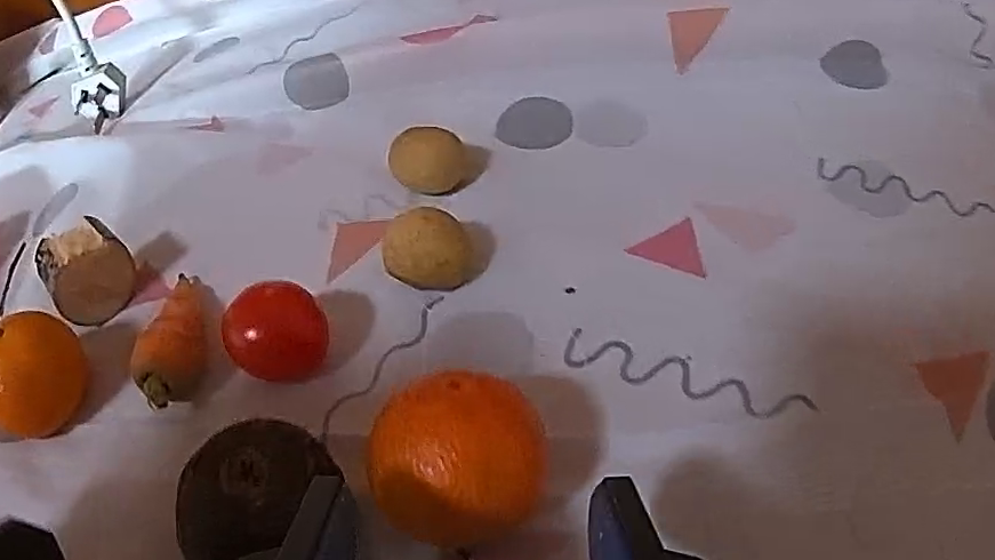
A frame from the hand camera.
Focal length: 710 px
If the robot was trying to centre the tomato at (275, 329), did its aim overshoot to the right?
yes
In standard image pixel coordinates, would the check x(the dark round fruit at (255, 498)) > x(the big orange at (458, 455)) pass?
no
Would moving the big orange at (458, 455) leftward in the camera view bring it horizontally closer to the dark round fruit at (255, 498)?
yes
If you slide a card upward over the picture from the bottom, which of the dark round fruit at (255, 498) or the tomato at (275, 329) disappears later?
the tomato
